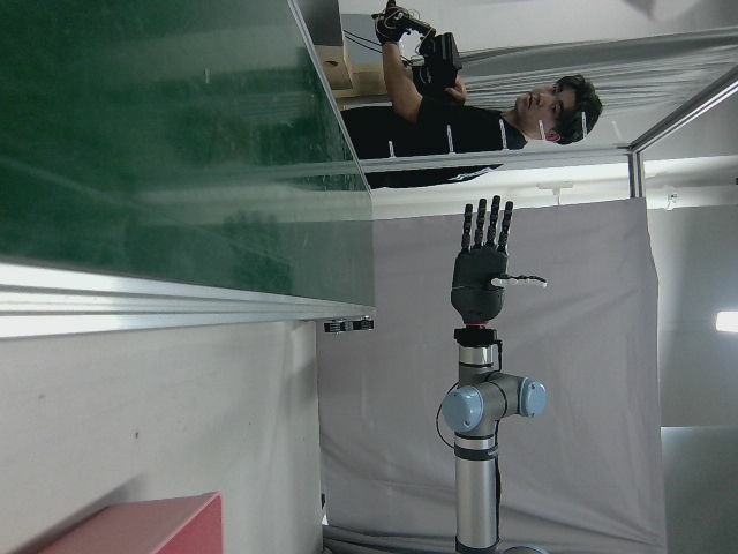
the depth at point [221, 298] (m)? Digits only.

0.267

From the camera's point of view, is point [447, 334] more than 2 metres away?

Nope

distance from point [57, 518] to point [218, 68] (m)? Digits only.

0.390

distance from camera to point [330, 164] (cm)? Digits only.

65.2

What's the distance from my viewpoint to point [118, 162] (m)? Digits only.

0.175

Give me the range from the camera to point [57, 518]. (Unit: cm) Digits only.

43.5

